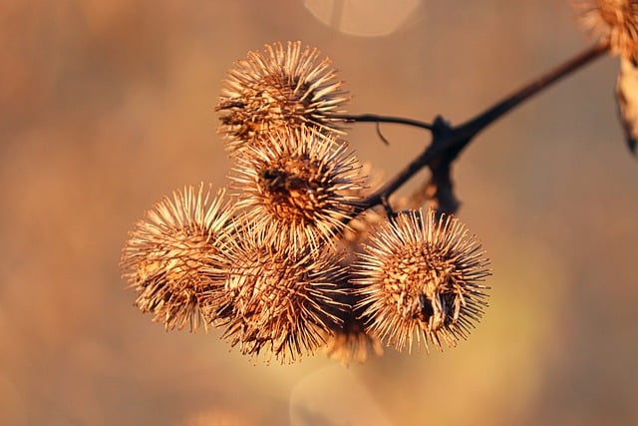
From where the picture was taken, the thorny seed pod at (178, 256) is about 8.2 inches away.
The real-world length of the thorny seed pod at (178, 256) comes to approximately 1.1 inches.
The physical length of the brown plant stem at (469, 129) comes to roughly 2.4 inches.
